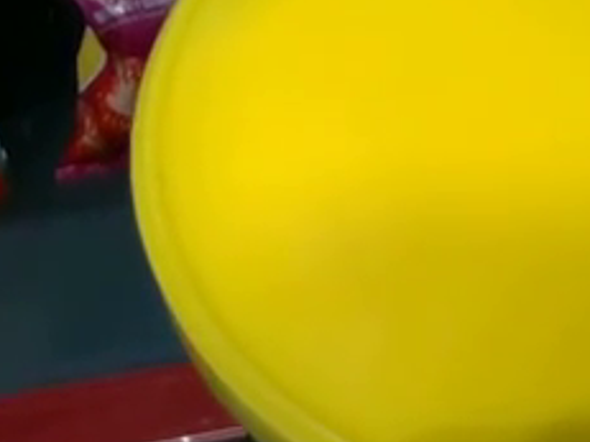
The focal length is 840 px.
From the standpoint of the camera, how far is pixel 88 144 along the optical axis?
0.527 meters

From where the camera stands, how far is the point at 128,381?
1.218 ft

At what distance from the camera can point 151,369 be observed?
0.369 metres

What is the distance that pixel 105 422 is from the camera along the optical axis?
1.228ft

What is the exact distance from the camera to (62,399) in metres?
0.379

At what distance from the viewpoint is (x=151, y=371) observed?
36.9cm

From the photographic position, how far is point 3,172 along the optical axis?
1.838ft

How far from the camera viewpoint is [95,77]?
1.690 feet
